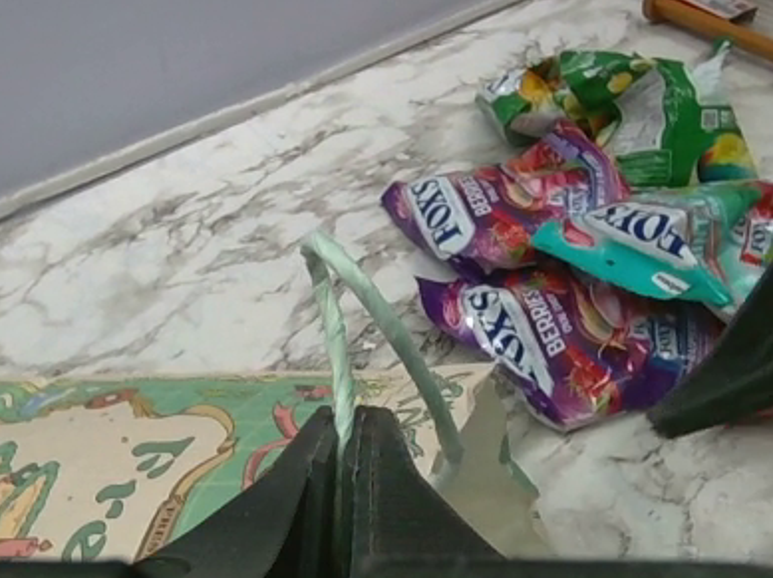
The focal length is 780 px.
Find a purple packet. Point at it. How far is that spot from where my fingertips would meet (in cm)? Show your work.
Where the fingertips would meet: pixel (349, 425), depth ≈ 14.9 cm
Purple packet: pixel (473, 219), depth ≈ 50.4 cm
Ahead = object depth - fingertip depth = 50.4 - 14.9 = 35.5 cm
Right of the fingertips ≈ 6.3 cm
Down from the fingertips ≈ -8.9 cm
Straight-line distance = √(ahead² + right² + down²) = √(35.5² + 6.3² + (-8.9)²) = 37.1 cm
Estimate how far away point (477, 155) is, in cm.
62.3
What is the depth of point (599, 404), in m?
0.424
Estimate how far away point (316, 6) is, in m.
0.722
